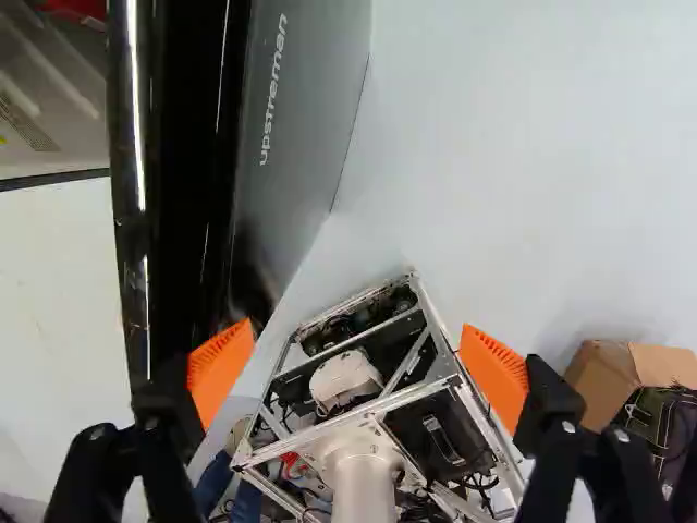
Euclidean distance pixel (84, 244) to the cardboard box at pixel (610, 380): 2.026 m.
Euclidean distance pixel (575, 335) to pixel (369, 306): 0.902 m.
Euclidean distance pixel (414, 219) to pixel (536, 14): 0.635 m.
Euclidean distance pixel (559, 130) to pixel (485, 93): 0.267 m.
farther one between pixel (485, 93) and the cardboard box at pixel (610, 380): The cardboard box at pixel (610, 380).
